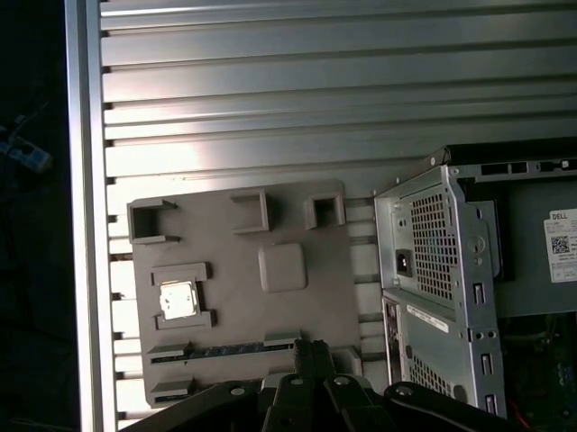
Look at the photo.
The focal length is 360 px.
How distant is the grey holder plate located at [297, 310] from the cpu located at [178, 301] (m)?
around 0.116 m

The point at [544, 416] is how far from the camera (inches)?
around 13.5 in

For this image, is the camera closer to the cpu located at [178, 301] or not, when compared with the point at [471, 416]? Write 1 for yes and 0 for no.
0

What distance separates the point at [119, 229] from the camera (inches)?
around 14.3 in

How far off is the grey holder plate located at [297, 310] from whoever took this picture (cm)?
around 35.7 cm

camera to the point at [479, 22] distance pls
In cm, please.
around 38.2 cm

